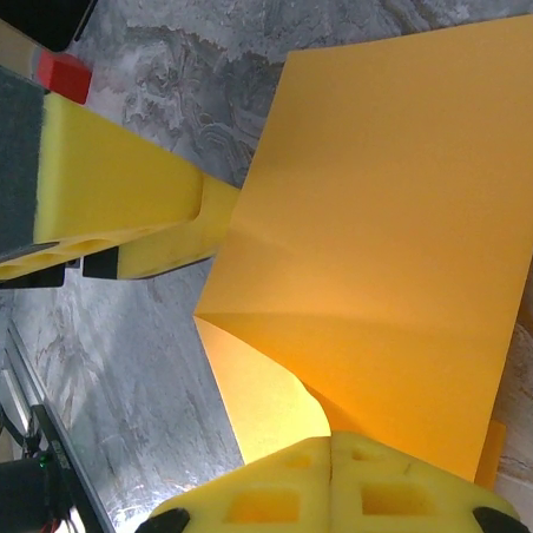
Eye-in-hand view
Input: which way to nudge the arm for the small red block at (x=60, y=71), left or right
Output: For the small red block at (x=60, y=71), it's left.
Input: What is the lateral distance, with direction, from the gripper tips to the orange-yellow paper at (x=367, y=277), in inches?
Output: For the orange-yellow paper at (x=367, y=277): 0.5in to the right.
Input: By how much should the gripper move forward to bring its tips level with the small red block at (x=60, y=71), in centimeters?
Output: 35.8cm in the pointing direction.
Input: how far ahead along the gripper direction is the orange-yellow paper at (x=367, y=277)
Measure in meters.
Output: Something like 0.056m.
